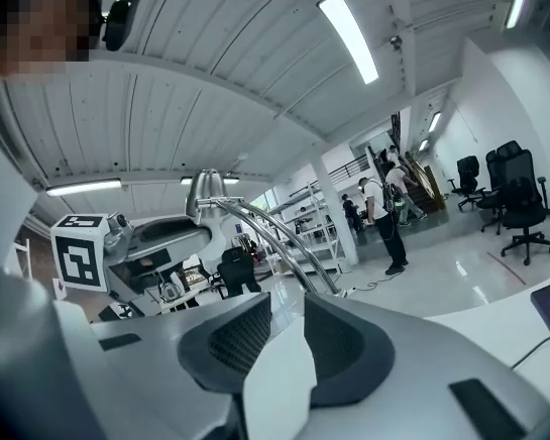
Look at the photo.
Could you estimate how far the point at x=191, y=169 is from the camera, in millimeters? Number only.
2785
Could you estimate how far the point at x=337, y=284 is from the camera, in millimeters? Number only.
2427
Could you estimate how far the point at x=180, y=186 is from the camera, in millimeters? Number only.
3183
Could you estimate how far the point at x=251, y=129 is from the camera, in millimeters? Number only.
2320
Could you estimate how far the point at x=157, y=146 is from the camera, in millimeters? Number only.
1911
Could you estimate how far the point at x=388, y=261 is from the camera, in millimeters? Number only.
2352
